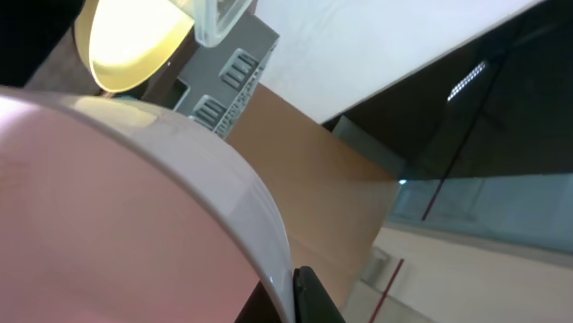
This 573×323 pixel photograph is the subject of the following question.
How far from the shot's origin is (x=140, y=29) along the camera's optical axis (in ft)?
1.012

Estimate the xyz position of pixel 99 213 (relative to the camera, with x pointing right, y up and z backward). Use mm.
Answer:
(-72, -20, -126)

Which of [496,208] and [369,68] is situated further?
[496,208]

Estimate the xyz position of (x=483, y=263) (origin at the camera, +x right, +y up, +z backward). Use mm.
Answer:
(1319, -683, -2174)

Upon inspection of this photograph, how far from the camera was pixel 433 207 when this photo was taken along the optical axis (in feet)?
8.975

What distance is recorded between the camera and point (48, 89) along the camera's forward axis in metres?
0.242

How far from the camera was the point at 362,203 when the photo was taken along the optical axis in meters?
1.294

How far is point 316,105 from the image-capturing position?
1.156 metres

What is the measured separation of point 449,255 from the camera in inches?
95.71

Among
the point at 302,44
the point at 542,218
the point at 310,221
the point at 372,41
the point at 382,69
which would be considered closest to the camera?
the point at 372,41

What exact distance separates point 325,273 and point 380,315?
6.436 ft

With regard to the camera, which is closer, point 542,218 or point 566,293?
point 566,293

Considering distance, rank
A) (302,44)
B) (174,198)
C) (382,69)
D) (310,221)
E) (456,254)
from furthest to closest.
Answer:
(456,254)
(310,221)
(302,44)
(382,69)
(174,198)

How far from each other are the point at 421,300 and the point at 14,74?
2841 mm

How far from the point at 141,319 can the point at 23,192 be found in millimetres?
69

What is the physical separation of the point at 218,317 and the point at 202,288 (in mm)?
14

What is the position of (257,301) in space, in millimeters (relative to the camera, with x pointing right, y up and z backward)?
(-7, -31, -73)

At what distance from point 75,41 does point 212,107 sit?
0.281 meters

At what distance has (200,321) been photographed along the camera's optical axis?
0.443 ft

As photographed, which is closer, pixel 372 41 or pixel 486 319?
pixel 372 41

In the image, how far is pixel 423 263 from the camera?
2.611 metres

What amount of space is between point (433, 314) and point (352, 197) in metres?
1.679

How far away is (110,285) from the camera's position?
136 millimetres
